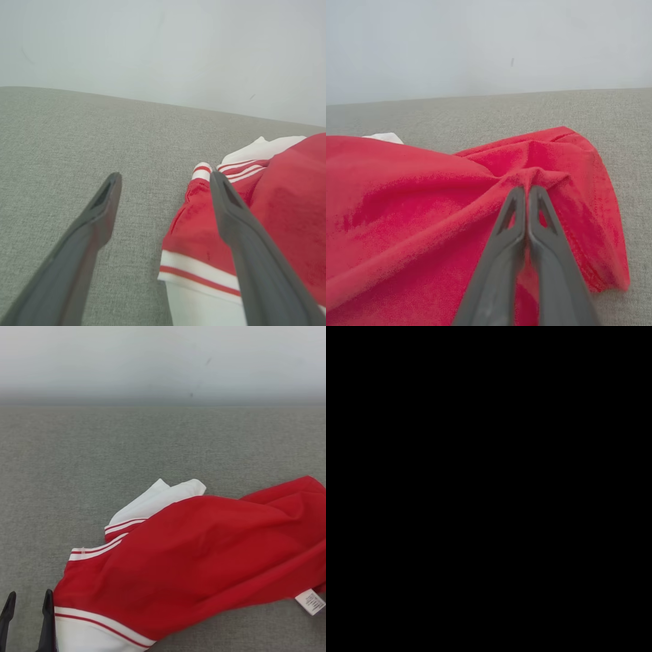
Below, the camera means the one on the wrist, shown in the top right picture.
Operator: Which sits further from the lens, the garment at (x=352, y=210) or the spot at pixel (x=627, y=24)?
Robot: spot at pixel (x=627, y=24)
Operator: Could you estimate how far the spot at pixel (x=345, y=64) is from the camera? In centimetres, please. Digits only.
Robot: 66.0
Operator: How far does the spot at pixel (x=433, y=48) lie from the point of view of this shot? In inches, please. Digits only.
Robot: 22.4
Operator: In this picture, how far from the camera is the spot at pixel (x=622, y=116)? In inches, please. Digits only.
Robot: 11.0
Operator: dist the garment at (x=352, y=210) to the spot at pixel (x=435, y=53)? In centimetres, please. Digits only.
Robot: 44.9
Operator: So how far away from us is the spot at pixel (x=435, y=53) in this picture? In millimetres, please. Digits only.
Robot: 574
